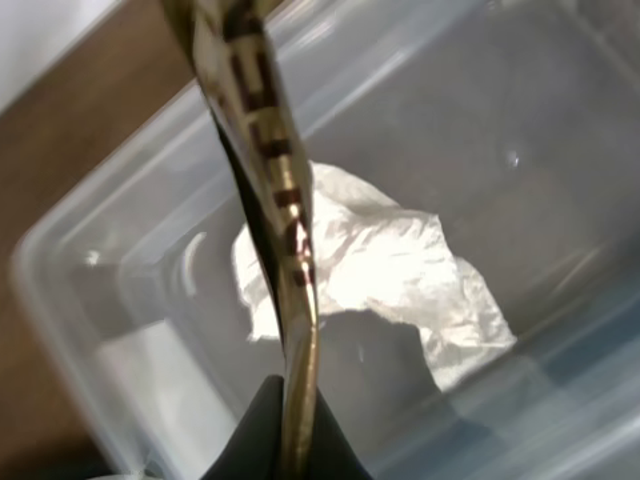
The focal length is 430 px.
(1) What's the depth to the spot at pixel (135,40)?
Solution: 28.5 cm
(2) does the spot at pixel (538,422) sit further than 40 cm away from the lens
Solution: no
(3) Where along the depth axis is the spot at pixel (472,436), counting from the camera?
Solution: 25.0 cm
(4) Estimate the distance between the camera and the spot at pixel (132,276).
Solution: 26.9 cm
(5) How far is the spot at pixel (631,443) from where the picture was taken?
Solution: 24.2 cm
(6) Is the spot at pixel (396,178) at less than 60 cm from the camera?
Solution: yes
